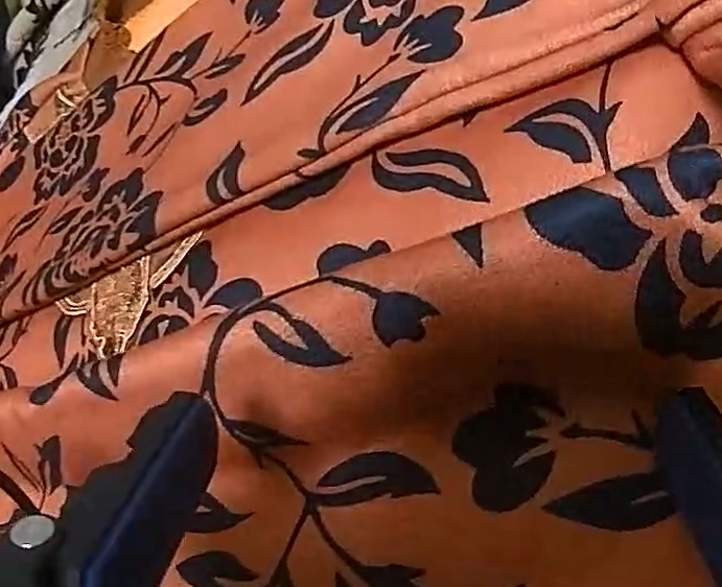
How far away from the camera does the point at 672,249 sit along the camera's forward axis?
0.307 ft

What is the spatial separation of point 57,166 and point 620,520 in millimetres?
292

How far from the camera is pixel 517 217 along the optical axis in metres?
0.11

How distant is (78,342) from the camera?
21.7 centimetres

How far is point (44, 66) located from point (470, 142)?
425mm

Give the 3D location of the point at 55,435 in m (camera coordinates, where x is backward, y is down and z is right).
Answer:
(-0.176, 0.044, -0.093)

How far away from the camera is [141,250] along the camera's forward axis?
0.21 meters

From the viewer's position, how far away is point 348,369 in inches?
4.90

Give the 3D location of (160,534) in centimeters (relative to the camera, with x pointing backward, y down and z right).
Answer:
(-9.2, 3.8, -3.2)

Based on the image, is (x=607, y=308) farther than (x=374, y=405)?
No

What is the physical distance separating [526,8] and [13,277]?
24.9 centimetres

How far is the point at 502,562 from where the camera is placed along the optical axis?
4.19 inches

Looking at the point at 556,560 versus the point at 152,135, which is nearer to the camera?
the point at 556,560

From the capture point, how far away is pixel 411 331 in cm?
11.7

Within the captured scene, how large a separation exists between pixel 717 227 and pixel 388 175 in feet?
0.28

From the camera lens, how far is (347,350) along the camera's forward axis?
123 mm

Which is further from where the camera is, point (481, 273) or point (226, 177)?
point (226, 177)
